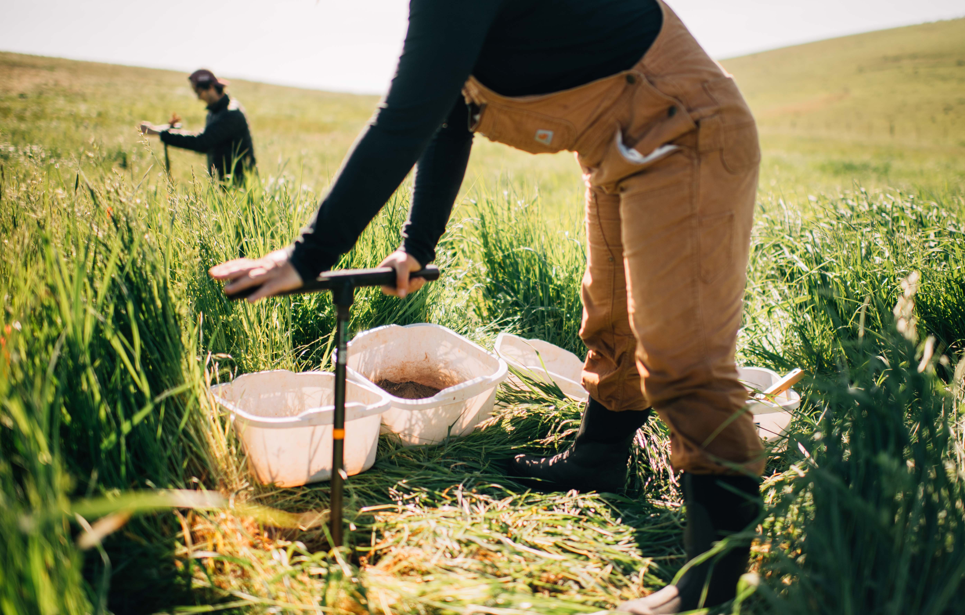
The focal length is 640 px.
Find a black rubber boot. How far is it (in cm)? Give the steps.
Pixel: (586, 455)
Endpoints: (527, 486), (649, 414)
Size in pixels = √((649 - 527)² + (486 - 414)²) = 142 px
Real size ≈ 31.0 cm
Depth = focal length × real size / size in pixels = 640 × 31.0 / 142 = 139.7 cm
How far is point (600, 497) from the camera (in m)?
1.374
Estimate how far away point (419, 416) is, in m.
1.472
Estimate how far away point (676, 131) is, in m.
1.012
